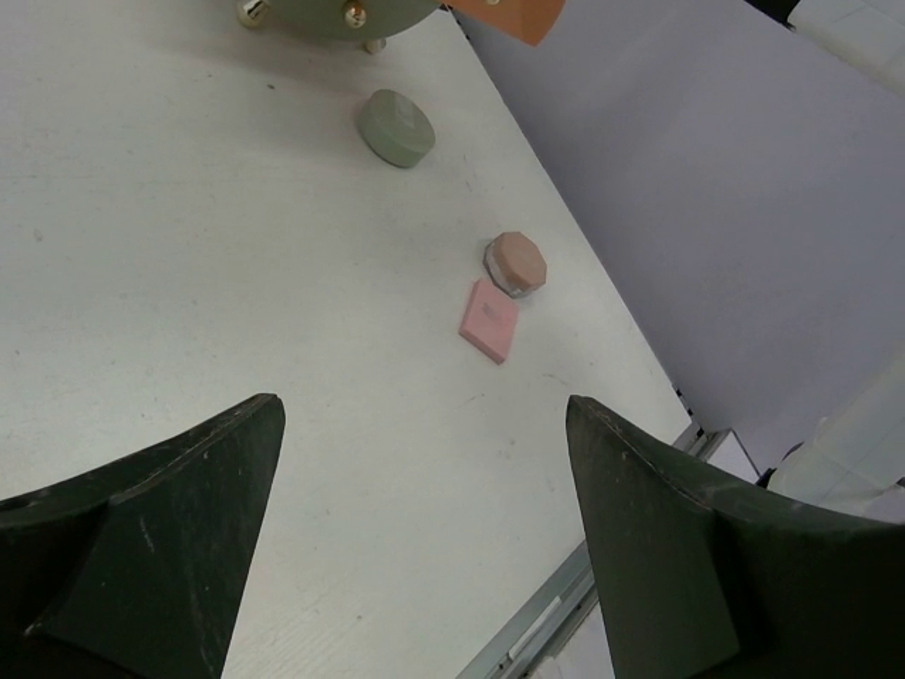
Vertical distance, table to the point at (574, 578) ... 0.000 metres
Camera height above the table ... 0.325 metres
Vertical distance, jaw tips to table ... 0.214 metres
